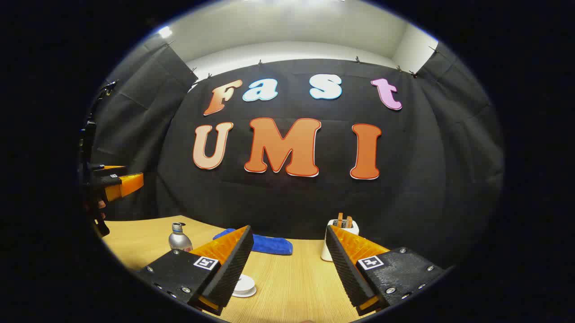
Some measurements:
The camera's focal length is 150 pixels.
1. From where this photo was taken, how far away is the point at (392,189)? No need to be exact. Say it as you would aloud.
Fifty-two centimetres
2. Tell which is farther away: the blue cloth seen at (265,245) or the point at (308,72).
The point at (308,72)
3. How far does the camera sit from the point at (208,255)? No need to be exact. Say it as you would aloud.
Seven centimetres
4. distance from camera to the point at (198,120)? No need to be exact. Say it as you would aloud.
Eighty-four centimetres
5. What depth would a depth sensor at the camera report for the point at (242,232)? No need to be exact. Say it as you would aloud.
Thirteen centimetres
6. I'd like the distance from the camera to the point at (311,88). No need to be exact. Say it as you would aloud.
Seventy-three centimetres
